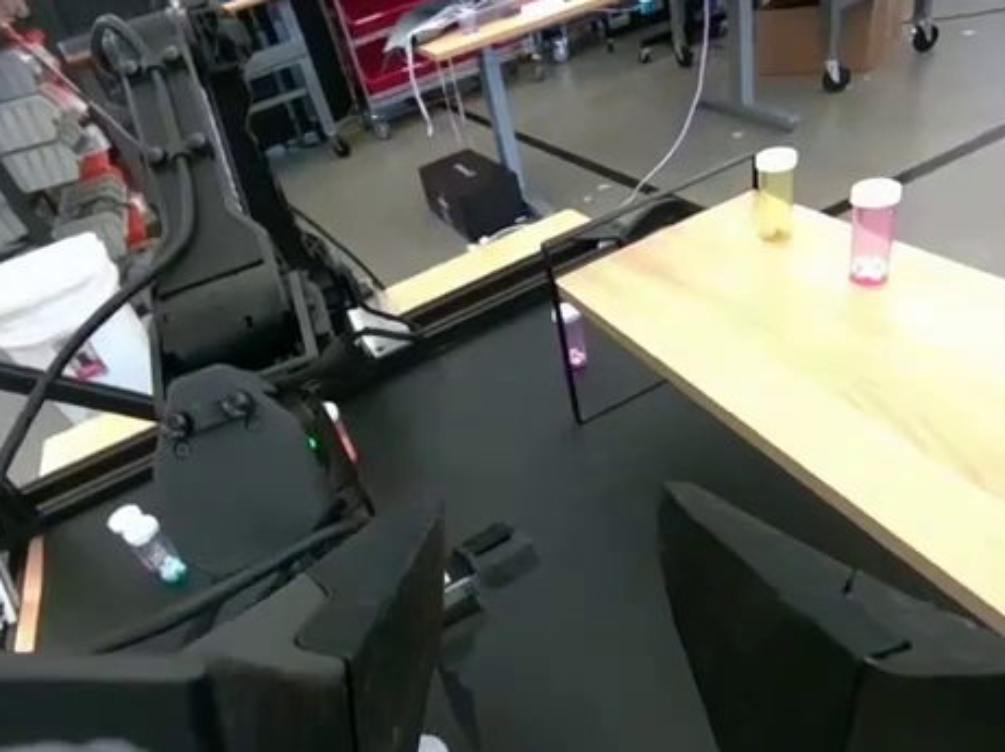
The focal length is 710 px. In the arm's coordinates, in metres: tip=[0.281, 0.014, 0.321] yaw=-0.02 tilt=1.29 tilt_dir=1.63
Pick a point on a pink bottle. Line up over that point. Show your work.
Pink bottle: at (873, 229)
Going straight down, the gripper lands: below the image
Offset right in the image ~ 0.190 m
Offset up in the image ~ 0.322 m
Image right, in the arm's axes = (cos(yaw), sin(yaw)) = (cos(-0.02), sin(-0.02)) = (1.000, -0.020)
Image up, in the arm's axes = (-sin(yaw), cos(yaw)) = (0.020, 1.000)
Move = offset right * image right + offset up * image up = 0.190 * (1.000, -0.020) + 0.322 * (0.020, 1.000) = (0.196, 0.318) m
Goal = tip + move = (0.281, 0.014) + (0.196, 0.318) = (0.477, 0.332) m
Distance to move = sqrt(0.196**2 + 0.318**2) = 0.374 m
Lined up before the move (within 0.02 m)? 0.374 >= 0.02, so no
